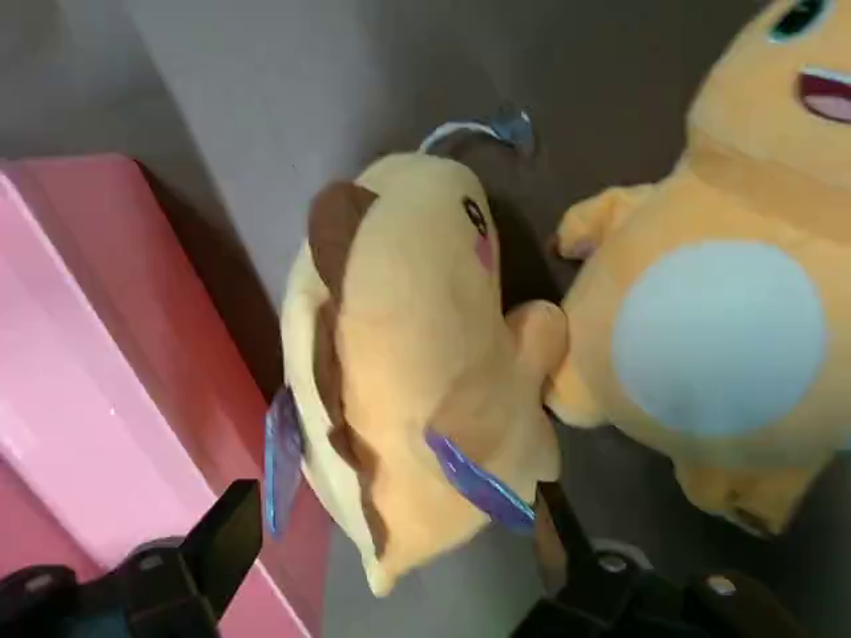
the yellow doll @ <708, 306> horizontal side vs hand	right
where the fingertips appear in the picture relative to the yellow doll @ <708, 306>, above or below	below
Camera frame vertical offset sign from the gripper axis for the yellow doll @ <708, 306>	up
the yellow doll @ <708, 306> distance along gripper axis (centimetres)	6.7
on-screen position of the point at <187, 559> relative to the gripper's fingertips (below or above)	below
